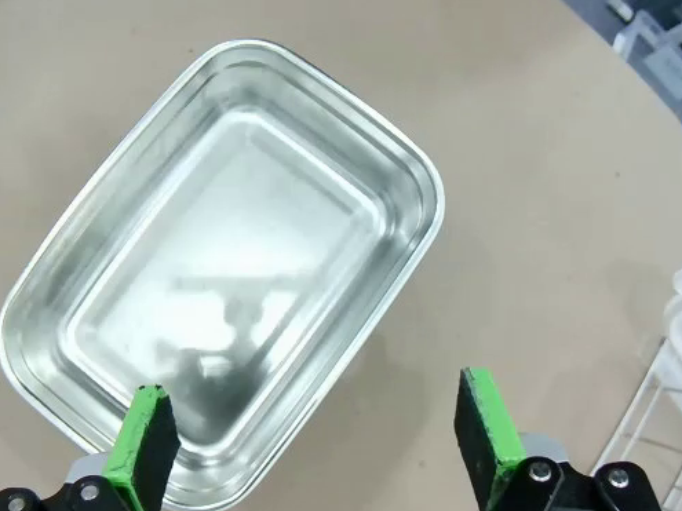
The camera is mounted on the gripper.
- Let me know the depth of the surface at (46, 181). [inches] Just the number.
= 9.1
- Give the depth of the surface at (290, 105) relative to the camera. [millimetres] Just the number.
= 246
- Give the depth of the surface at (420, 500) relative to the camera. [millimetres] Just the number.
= 252
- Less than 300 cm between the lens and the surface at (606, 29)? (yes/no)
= yes
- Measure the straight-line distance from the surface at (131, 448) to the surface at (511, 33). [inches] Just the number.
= 12.6
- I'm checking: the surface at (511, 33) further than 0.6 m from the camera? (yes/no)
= no
